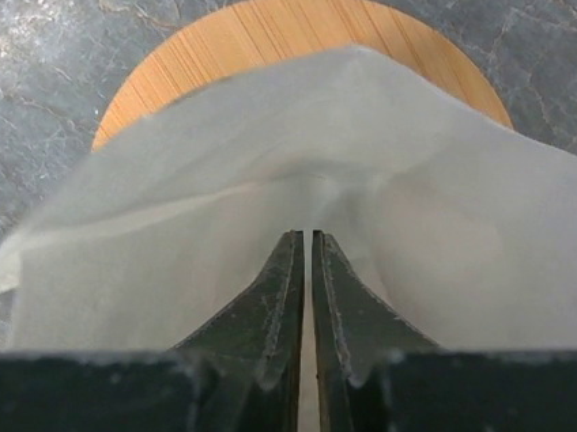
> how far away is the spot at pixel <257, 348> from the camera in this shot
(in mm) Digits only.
80
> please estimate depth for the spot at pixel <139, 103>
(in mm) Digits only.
148
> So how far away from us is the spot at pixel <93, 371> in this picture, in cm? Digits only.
3.5
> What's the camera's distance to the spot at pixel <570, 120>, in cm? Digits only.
29.5
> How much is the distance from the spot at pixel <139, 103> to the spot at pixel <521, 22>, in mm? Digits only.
212
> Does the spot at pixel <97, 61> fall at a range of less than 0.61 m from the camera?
yep
